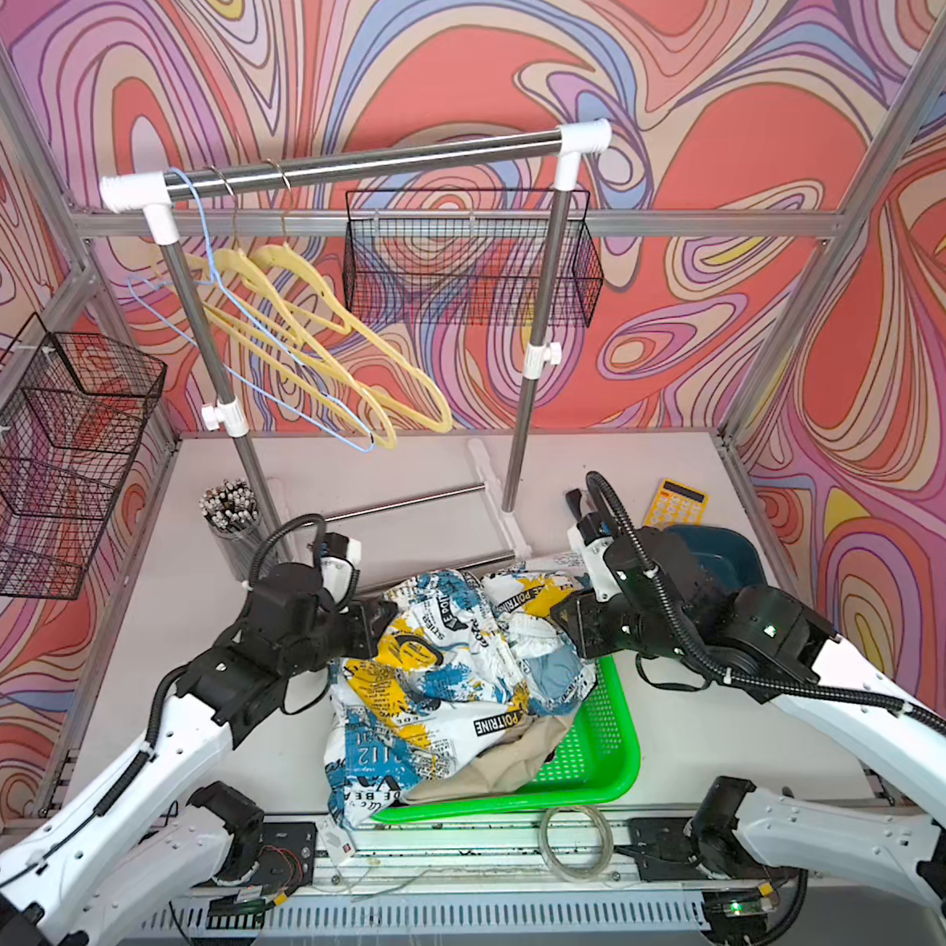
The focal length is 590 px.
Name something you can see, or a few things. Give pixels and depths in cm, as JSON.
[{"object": "clear tape roll", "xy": [547, 856], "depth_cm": 73.2}]
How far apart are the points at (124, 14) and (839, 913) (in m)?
1.399
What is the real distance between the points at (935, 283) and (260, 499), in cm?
94.0
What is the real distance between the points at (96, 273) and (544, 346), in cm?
73.3
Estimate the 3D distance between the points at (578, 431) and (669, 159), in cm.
54.1
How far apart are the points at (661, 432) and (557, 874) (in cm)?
88.1
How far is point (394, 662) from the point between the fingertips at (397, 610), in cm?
6.7
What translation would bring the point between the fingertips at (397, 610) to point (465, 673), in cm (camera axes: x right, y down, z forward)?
8.8, 7.8, -1.5
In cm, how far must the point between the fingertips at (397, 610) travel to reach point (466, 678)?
12.6
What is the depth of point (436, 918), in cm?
71.1
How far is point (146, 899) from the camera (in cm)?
52.8
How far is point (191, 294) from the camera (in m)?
0.590
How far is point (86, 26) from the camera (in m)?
0.732
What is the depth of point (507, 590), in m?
0.847
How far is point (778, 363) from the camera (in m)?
1.097
